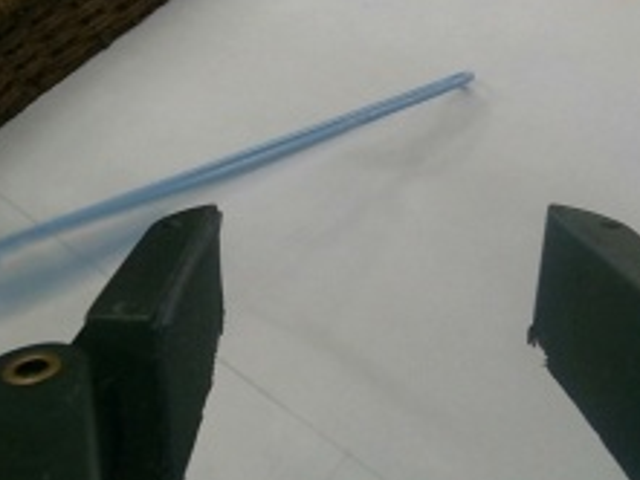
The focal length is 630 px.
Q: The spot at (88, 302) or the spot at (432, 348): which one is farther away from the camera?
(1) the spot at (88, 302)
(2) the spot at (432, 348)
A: (1) the spot at (88, 302)
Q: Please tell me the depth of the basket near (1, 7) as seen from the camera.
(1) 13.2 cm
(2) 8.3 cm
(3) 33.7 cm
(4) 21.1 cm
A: (3) 33.7 cm
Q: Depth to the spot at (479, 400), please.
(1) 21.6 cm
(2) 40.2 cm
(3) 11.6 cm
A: (1) 21.6 cm
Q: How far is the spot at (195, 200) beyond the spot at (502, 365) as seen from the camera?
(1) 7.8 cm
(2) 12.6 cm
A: (1) 7.8 cm
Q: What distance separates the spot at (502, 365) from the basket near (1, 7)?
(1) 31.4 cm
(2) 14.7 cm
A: (1) 31.4 cm
